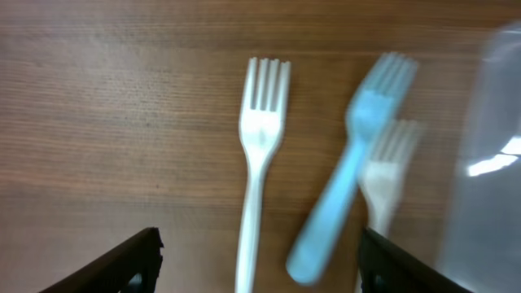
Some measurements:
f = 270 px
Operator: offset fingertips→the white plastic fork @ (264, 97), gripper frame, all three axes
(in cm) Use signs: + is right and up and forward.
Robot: [+0.3, +2.7, +9.2]
